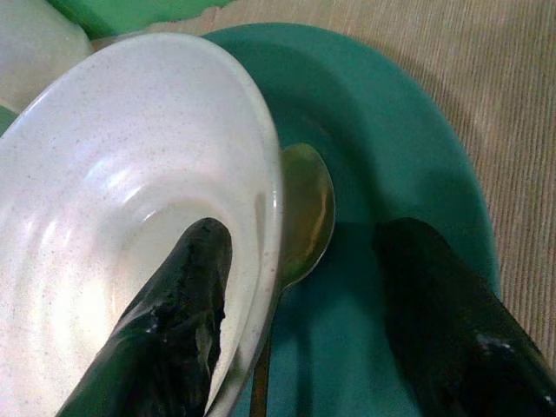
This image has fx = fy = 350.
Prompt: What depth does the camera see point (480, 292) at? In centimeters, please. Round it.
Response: About 7 cm

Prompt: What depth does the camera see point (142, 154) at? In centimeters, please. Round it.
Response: About 16 cm

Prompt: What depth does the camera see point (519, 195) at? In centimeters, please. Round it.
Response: About 11 cm

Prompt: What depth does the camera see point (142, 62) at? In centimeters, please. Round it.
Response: About 14 cm

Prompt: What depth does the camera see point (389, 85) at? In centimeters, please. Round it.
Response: About 12 cm

